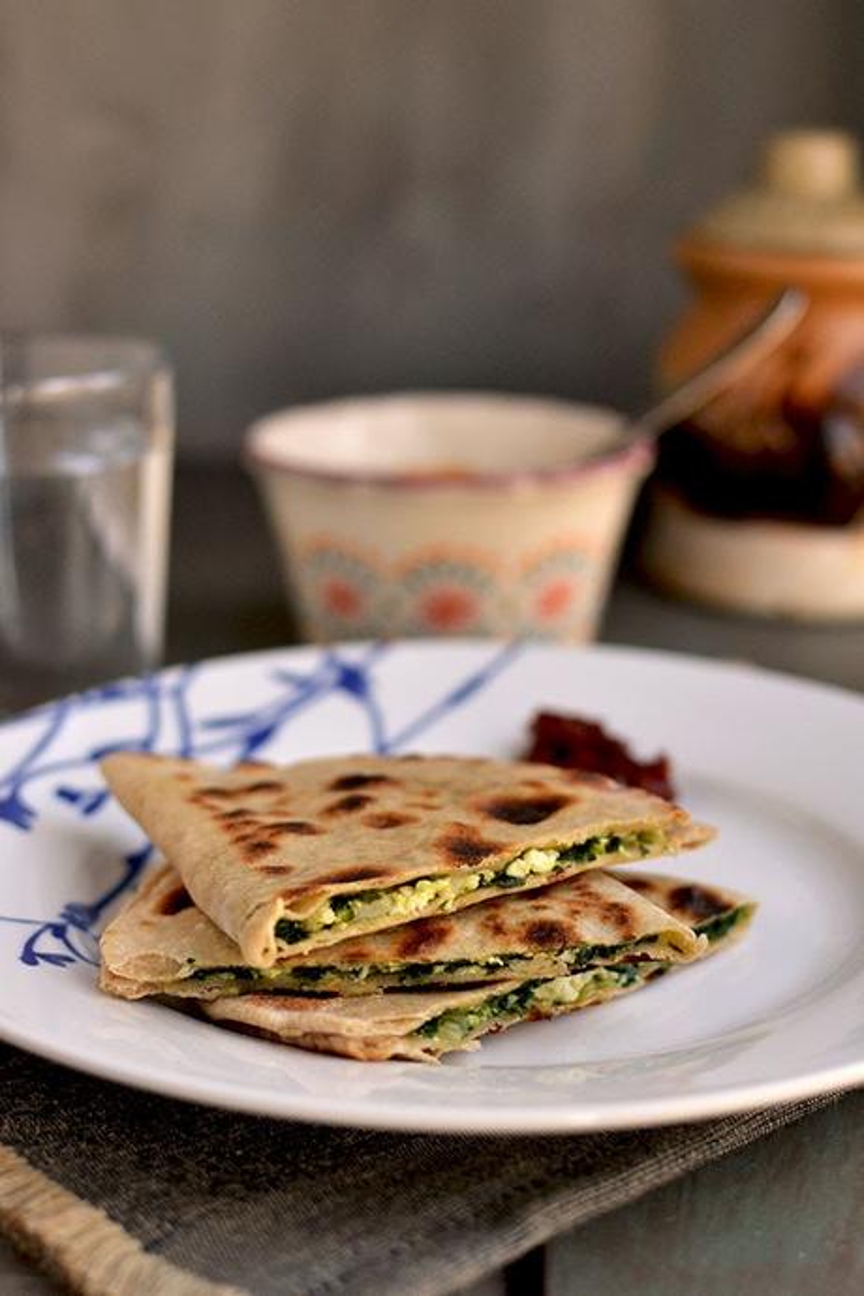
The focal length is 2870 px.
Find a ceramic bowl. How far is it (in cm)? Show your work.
Pixel: (446, 513)
Edges: (265, 506), (626, 517)
Size in pixels = √((626 - 265)² + (517 - 506)²) = 361 px
Real size ≈ 11.1 cm
Depth = focal length × real size / size in pixels = 2870 × 11.1 / 361 = 88.2 cm
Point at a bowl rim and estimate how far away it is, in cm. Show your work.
Pixel: (446, 479)
Edges: (243, 446), (652, 449)
Size in pixels = √((652 - 243)² + (449 - 446)²) = 409 px
Real size ≈ 12.5 cm
Depth = focal length × real size / size in pixels = 2870 × 12.5 / 409 = 87.7 cm
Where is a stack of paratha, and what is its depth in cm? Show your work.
Pixel: (401, 894)
Edges: (136, 900), (750, 906)
Size in pixels = √((750 - 136)² + (906 - 900)²) = 614 px
Real size ≈ 13.6 cm
Depth = focal length × real size / size in pixels = 2870 × 13.6 / 614 = 63.6 cm
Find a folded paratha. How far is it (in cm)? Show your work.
Pixel: (380, 836)
Edges: (154, 842), (707, 831)
Size in pixels = √((707 - 154)² + (842 - 831)²) = 553 px
Real size ≈ 12.6 cm
Depth = focal length × real size / size in pixels = 2870 × 12.6 / 553 = 65.4 cm
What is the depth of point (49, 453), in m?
0.852
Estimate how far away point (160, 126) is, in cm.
112.1
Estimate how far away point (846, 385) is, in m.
0.926
